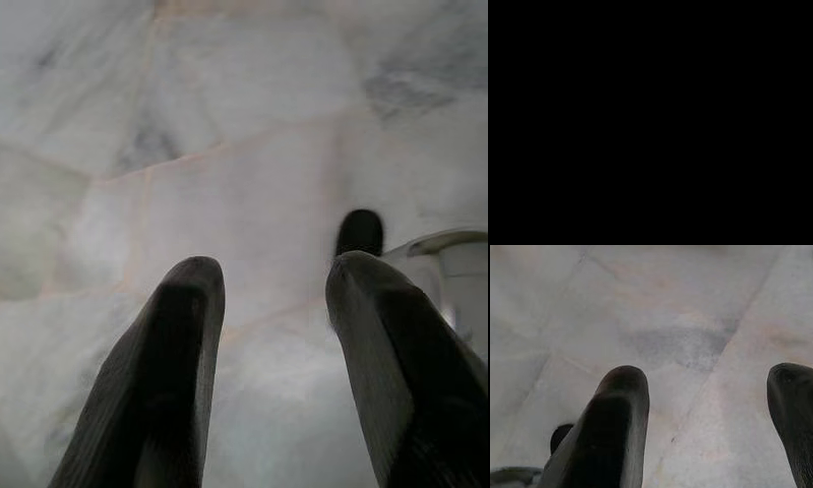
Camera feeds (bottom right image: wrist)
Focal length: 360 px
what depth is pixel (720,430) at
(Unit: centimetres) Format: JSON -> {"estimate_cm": 66.3}
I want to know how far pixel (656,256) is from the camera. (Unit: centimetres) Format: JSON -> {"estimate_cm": 68.6}
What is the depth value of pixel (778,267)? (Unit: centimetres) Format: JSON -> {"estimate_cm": 68.0}
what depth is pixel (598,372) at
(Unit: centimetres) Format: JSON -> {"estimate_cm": 67.4}
